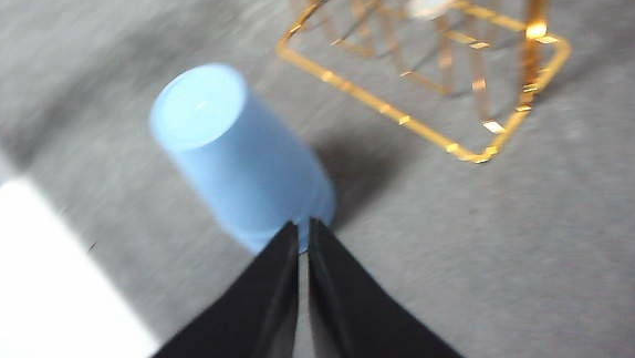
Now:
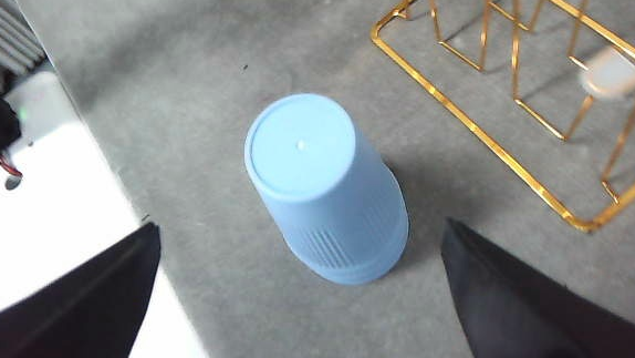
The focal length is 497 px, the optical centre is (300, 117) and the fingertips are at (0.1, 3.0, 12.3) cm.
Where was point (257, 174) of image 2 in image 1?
[167, 137]
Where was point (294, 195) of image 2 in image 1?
[197, 142]
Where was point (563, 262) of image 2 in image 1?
[468, 191]
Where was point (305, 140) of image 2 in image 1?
[203, 100]
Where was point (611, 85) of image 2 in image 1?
[436, 7]
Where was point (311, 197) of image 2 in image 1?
[211, 141]
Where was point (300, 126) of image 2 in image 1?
[198, 91]
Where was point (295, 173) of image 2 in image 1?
[198, 127]
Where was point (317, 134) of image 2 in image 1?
[212, 93]
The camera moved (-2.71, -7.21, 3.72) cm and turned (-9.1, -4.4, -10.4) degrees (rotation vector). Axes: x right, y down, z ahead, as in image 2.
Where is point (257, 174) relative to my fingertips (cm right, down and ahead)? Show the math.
Same point in image 1: (167, 137)
Lens distortion: small
Without the rotation = (167, 137) rotated by (9.1, 4.4, 10.4) degrees = (212, 38)
Disparity in y = 38 - 174 = -136 px
Pixels from centre = 38 - 117 = -79 px
Depth = (focal length * move down - pixels from centre * move ahead) / disparity = (497 * (-7.21) - (-79) * 3.72) / (-136) = (-3583.37 - (-293.88)) / (-136) = -3289.49 / (-136) = 24.2 cm
Right of the camera = (x - centre x) * depth / focal length = (257 - 300) * 24.2 / 497 = -2.1 cm
Down from the camera = (y - centre y) * depth / focal length = (174 - 117) * 24.2 / 497 = 2.8 cm
From the fingertips = (right, down, depth) - fingertips = (-2.1, 2.8, 24.2) - (0.1, 3.0, 12.3) = (-2.2, -0.2, 11.9) cm
If I closed now, would that point be between the fingertips? no
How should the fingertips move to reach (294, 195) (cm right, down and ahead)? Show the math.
Same point in image 1: (197, 142)
Lens distortion: small
Without the rotation = (197, 142) rotated by (9.1, 4.4, 10.4) degrees = (240, 48)
Disparity in y = 48 - 195 = -147 px
Pixels from centre = 48 - 117 = -69 px
Depth = (focal length * move down - pixels from centre * move ahead) / disparity = (497 * (-7.21) - (-69) * 3.72) / (-147) = (-3583.37 - (-256.68)) / (-147) = -3326.69 / (-147) = 22.6 cm
Right of the camera = (x - centre x) * depth / focal length = (294 - 300) * 22.6 / 497 = -0.3 cm
Down from the camera = (y - centre y) * depth / focal length = (195 - 117) * 22.6 / 497 = 3.5 cm
From the fingertips = (right, down, depth) - fingertips = (-0.3, 3.5, 22.6) - (0.1, 3.0, 12.3) = (-0.4, 0.5, 10.3) cm
If I closed now, would that point be between the fingertips? no
